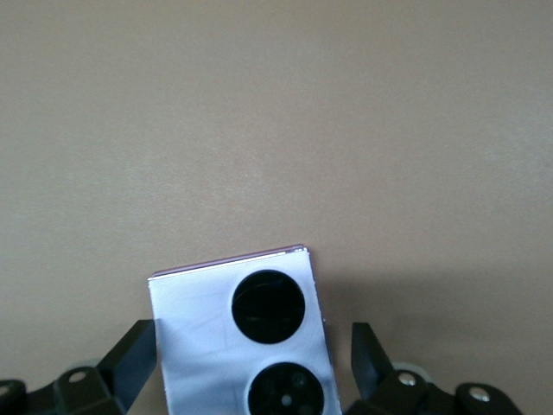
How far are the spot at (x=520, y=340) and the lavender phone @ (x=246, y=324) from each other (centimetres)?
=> They're about 13.1cm apart.
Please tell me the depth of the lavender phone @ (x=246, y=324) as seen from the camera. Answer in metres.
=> Roughly 0.143m.
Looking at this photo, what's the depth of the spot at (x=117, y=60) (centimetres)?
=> Roughly 18.0cm from the viewpoint.
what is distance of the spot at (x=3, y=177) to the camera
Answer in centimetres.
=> Roughly 17.4cm.
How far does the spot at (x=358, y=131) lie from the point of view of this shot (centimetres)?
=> Maybe 17.2cm.
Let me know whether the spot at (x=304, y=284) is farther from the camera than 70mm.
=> Yes.
